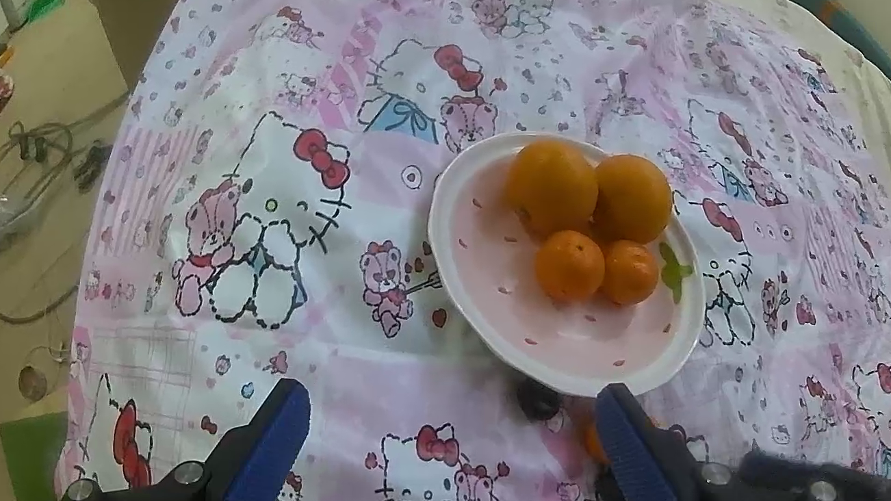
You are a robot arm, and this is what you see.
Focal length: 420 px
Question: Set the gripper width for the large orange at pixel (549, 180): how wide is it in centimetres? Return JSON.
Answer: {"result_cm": 6.0}

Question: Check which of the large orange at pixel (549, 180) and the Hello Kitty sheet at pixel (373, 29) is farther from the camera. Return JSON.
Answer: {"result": "Hello Kitty sheet"}

